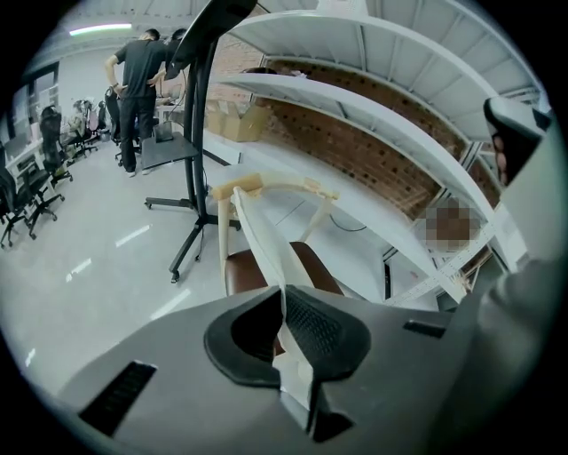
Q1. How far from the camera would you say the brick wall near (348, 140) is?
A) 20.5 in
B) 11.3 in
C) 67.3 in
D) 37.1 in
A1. D)

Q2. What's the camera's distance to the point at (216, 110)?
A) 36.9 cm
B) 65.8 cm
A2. B)

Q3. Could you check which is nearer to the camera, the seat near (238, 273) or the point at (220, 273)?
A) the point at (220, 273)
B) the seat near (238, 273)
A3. B)

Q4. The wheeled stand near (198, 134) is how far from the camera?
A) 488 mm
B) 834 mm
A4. A)

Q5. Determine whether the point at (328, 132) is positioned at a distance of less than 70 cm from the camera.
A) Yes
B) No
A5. B)

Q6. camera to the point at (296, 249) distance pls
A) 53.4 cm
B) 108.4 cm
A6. A)

